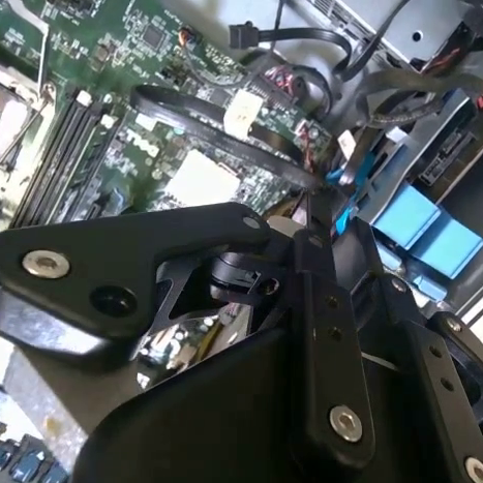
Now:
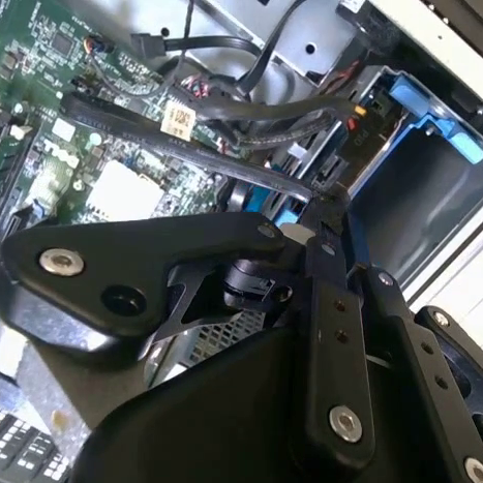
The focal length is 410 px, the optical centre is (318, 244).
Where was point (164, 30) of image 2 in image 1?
[249, 23]
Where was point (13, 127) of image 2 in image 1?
[105, 117]
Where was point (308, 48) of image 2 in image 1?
[415, 35]
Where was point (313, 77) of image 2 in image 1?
[416, 63]
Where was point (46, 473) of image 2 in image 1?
hidden
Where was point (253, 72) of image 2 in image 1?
[361, 59]
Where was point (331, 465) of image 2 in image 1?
on the gripper
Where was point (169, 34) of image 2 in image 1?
[251, 28]
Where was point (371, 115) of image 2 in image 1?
out of view
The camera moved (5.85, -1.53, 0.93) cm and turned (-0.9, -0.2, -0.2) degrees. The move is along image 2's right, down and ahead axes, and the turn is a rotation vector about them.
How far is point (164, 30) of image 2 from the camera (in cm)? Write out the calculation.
In image 1: (249, 23)
Lens distortion: small
Without the rotation = (249, 23) rotated by (0.9, 0.2, 0.2) degrees = (251, 15)
Parallax in x = 251 - 164 = 87 px
Pixels from centre = 251 - 318 = -67 px
Depth = (focal length × move right - pixels from centre × move ahead) / parallax = (410 × 5.85 - (-67) × 0.93) / 87 = (2398.5 - (-62.31)) / 87 = 2460.81 / 87 = 28.3 cm
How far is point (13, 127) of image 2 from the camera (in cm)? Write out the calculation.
In image 1: (105, 117)
Lens distortion: small
Without the rotation = (105, 117) rotated by (0.9, 0.2, 0.2) degrees = (106, 109)
Parallax in x = 106 - 13 = 93 px
Pixels from centre = 106 - 318 = -212 px
Depth = (focal length × move right - pixels from centre × move ahead) / parallax = (410 × 5.85 - (-212) × 0.93) / 93 = (2398.5 - (-197.16)) / 93 = 2595.66 / 93 = 27.9 cm
